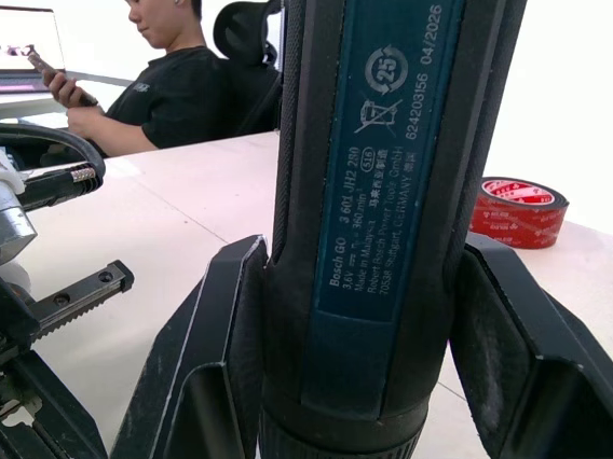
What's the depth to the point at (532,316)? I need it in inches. 2.5 in
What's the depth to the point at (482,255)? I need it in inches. 2.9 in
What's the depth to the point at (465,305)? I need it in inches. 3.0 in
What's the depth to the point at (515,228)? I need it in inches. 17.4 in
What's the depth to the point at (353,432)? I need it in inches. 3.3 in
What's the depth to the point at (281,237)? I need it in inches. 3.0 in
